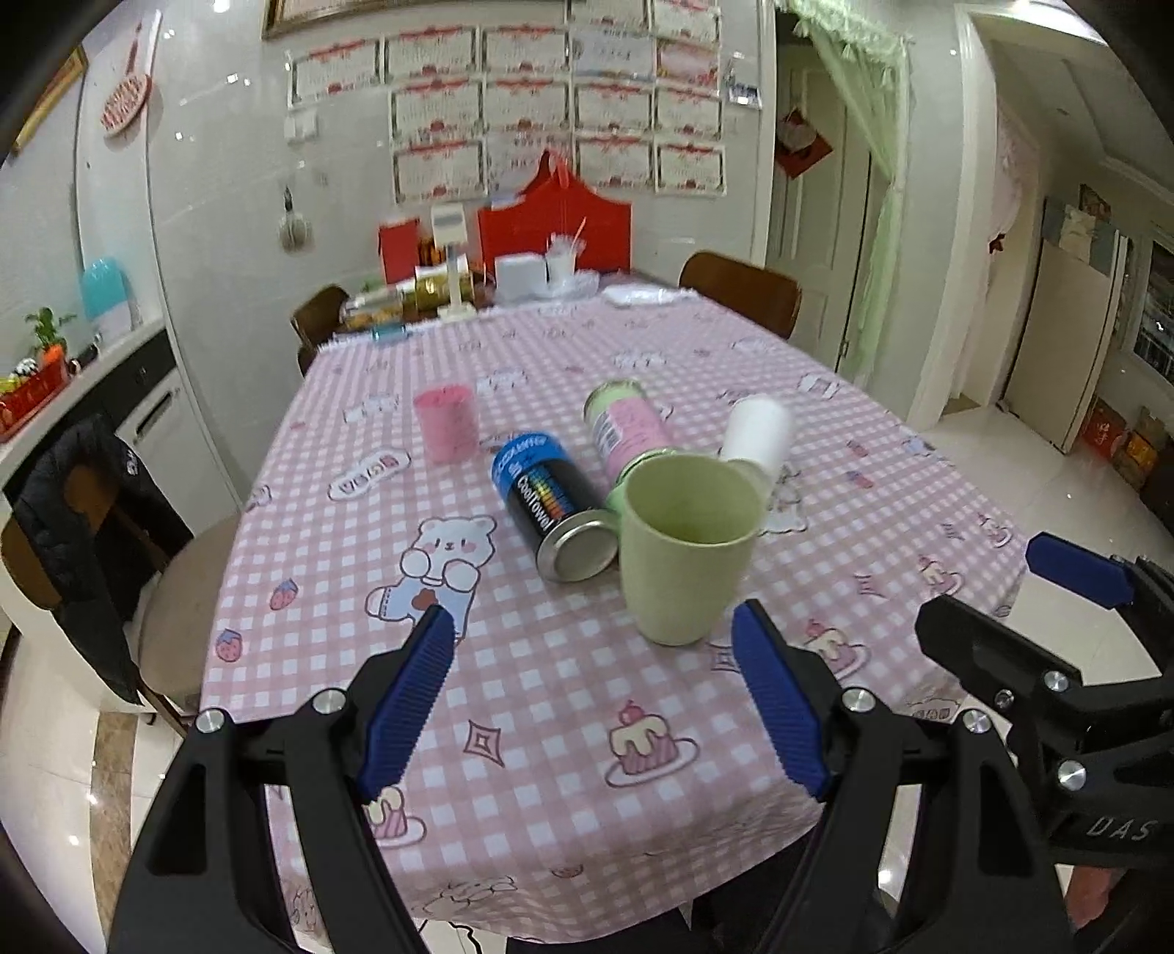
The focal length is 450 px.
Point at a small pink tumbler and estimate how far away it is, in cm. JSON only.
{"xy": [446, 409], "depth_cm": 39.7}
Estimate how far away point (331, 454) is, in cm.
46.1
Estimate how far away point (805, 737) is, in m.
0.068
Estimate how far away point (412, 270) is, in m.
1.041
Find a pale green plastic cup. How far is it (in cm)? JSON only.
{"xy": [690, 514], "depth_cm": 28.0}
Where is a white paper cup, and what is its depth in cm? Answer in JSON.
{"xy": [760, 432], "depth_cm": 37.7}
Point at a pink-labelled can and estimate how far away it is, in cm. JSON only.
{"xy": [629, 432], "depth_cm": 36.3}
